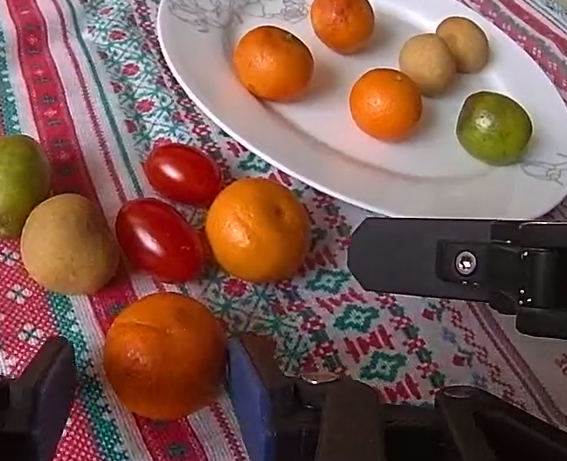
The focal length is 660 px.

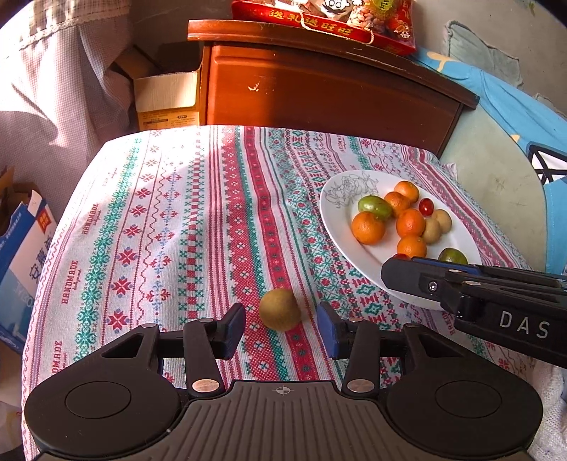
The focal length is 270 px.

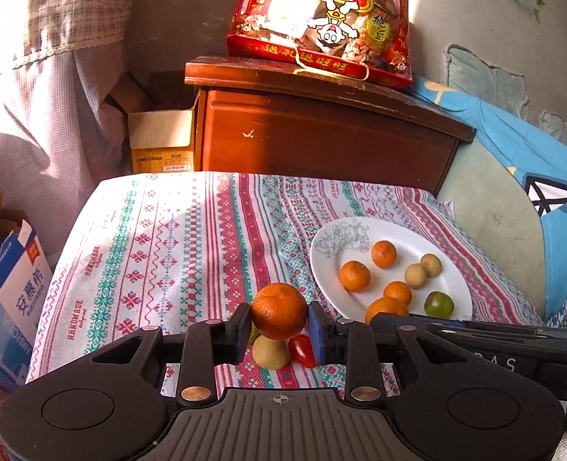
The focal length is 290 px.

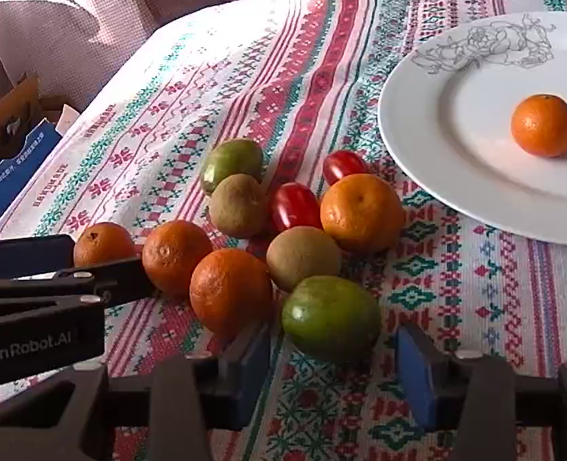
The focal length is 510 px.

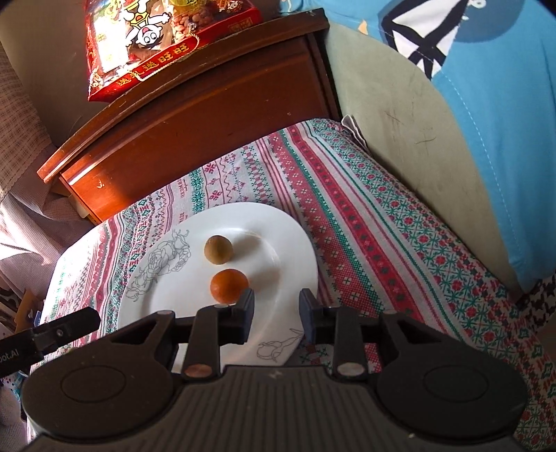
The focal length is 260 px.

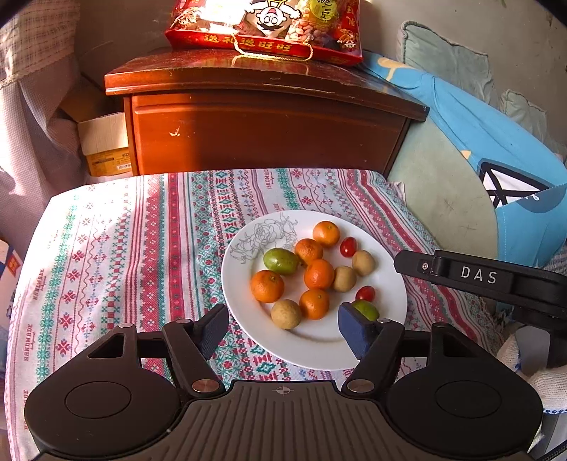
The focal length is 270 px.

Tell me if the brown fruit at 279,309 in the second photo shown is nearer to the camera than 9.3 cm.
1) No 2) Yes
1
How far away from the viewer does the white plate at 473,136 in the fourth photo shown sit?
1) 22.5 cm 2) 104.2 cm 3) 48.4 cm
1
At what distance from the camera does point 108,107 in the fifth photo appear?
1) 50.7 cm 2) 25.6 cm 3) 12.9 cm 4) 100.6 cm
2
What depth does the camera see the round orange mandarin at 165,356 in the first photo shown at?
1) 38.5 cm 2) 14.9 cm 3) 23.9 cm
2
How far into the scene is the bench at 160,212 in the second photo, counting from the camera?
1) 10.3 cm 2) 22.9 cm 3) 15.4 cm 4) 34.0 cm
2
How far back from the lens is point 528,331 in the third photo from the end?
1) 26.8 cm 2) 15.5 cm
2
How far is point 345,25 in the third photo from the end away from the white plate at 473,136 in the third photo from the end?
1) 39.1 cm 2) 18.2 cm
2
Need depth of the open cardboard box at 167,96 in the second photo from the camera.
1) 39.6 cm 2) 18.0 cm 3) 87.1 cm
1
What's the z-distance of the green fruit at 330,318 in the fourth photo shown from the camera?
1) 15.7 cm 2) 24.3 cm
1
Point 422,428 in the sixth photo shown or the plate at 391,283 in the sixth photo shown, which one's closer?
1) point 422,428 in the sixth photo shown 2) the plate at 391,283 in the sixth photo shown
1
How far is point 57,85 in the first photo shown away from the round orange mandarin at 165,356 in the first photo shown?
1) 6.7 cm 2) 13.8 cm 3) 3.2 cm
2
